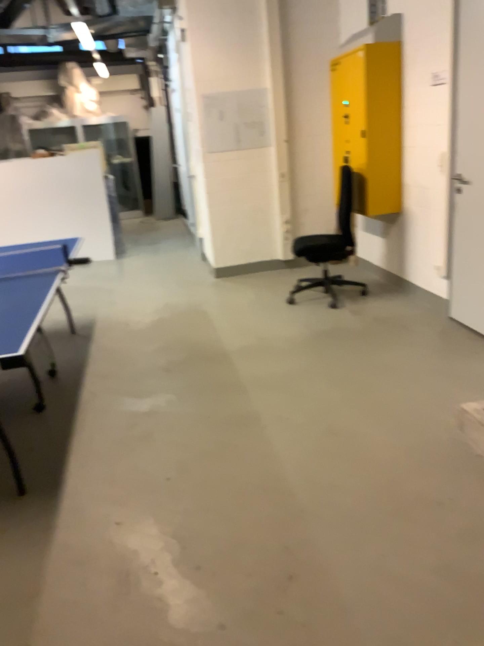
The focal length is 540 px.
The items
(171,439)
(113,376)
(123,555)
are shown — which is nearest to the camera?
(123,555)

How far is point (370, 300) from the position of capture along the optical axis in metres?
4.52

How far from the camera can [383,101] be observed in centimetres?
424

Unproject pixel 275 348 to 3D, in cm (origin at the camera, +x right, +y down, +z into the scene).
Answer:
(24, 23, 377)

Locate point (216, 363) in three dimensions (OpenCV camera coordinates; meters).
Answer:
(-0.16, 0.32, 3.61)

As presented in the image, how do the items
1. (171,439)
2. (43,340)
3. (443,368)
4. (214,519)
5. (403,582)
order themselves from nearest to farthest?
(403,582)
(214,519)
(171,439)
(443,368)
(43,340)

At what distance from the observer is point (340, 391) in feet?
10.1

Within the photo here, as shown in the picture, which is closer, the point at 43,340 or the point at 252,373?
the point at 252,373

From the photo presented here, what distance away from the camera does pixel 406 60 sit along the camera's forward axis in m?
4.13

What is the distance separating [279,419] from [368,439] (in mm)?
484

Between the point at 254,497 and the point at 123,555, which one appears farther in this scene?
the point at 254,497

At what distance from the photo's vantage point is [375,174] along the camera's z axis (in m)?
4.43

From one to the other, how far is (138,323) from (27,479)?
212 cm

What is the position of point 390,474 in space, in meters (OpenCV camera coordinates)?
(0.64, 0.68, 2.32)

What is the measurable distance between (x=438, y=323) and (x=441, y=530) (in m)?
2.19

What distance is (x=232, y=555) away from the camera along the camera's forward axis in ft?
6.39

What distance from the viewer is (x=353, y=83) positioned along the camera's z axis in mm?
4309

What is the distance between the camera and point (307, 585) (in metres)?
1.79

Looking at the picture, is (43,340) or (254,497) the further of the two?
(43,340)

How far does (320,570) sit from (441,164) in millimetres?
2984

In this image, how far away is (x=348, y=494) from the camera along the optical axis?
2.21 metres

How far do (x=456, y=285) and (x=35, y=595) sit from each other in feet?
10.2

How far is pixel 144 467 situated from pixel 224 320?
2.03m
